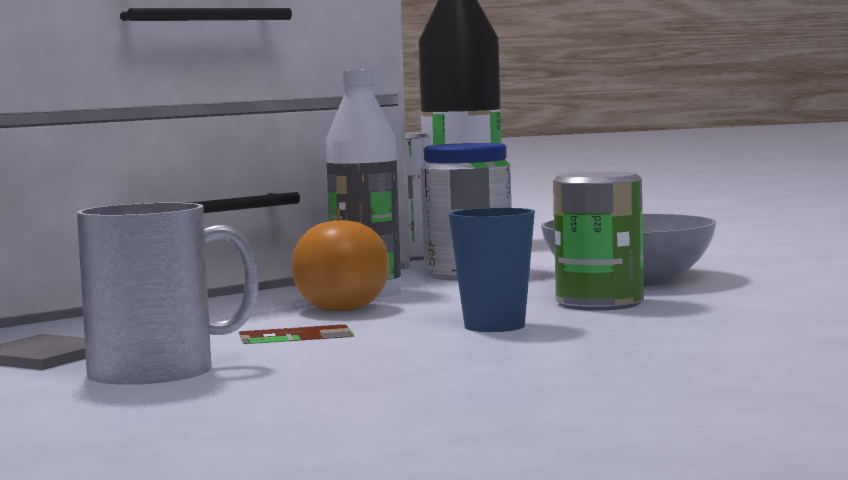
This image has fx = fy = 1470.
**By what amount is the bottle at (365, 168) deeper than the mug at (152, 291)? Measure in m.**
0.32 meters

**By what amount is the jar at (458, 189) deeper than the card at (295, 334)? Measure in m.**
0.24 meters

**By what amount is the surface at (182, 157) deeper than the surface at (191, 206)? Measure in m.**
0.27 meters

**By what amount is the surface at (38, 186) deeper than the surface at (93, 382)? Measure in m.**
0.23 meters

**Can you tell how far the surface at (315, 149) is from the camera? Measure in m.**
1.40 meters

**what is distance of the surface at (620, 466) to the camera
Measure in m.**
0.75 meters

